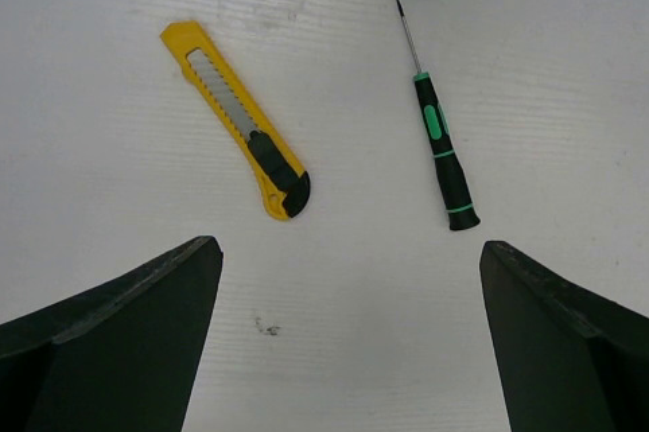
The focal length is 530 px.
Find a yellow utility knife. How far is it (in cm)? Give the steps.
Location: (280, 174)
Opposite edges: (183, 21), (299, 212)
Span in the image = √((299 − 183)² + (212 − 21)²) = 223 px
Physical span ≈ 12.6 cm
Depth = focal length × physical span / span in the image = 530 × 12.6 / 223 = 29.9 cm
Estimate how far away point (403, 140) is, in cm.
32.2
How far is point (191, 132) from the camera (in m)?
0.306
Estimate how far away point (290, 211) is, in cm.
31.3
